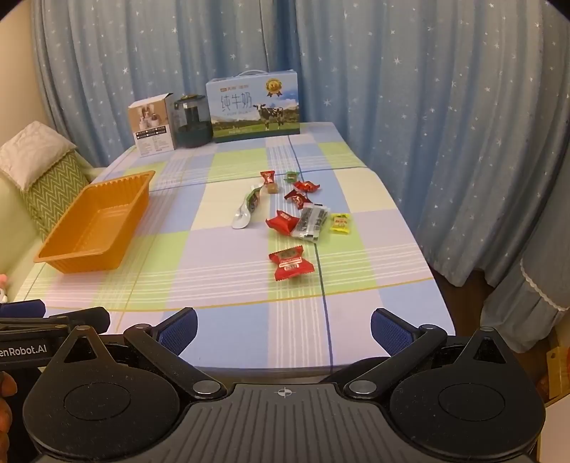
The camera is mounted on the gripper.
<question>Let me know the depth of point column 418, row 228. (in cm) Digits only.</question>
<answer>125.3</answer>
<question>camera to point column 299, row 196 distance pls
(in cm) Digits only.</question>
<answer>50.3</answer>
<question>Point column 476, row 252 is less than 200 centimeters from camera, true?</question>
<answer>Yes.</answer>
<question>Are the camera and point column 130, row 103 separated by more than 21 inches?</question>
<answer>Yes.</answer>
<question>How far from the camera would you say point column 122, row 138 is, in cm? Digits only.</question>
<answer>122.2</answer>
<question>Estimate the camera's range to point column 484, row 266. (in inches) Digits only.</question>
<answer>47.4</answer>
